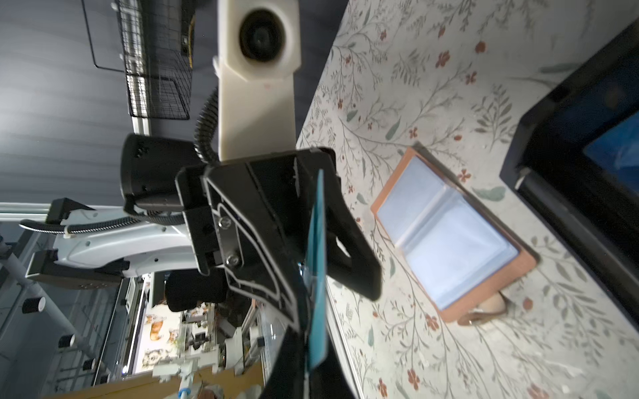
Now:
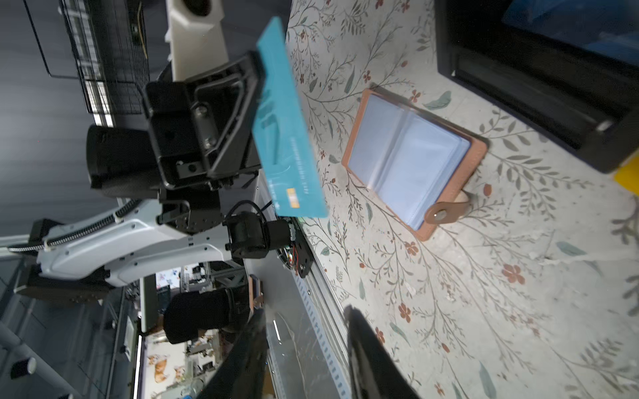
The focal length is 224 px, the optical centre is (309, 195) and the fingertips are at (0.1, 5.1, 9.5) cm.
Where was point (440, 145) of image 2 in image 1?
[484, 241]
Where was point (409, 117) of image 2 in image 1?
[454, 197]
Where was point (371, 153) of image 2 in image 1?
[404, 213]
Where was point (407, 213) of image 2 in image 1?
[434, 288]
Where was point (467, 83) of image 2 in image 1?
[527, 201]
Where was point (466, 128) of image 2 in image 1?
[516, 233]
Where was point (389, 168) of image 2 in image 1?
[422, 236]
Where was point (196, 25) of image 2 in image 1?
[259, 82]
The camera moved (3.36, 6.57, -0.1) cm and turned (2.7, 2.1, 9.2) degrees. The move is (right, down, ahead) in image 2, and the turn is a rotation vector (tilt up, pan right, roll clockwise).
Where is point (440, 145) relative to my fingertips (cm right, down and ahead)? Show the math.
Same point in image 1: (484, 241)
Lens distortion: small, but non-square pixels can throw off triangulation
Estimated depth: about 21.0 cm
Right of the camera: about 12.3 cm
Down from the camera: about -4.4 cm
From the fingertips = (right, down, depth) - fingertips = (12.3, -4.4, 21.0) - (0.1, 5.1, 9.5) = (12.2, -9.5, 11.5) cm
Would closing now pinch that exact spot? no
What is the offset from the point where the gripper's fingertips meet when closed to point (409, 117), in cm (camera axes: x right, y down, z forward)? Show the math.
Same point in image 1: (454, 197)
Lens distortion: small, but non-square pixels can throw off triangulation
Estimated depth: about 23.5 cm
Right of the camera: about 10.5 cm
Down from the camera: about -7.7 cm
From the fingertips = (right, down, depth) - fingertips = (10.5, -7.7, 23.5) - (0.1, 5.1, 9.5) = (10.4, -12.8, 14.0) cm
Would closing now pinch that exact spot? no
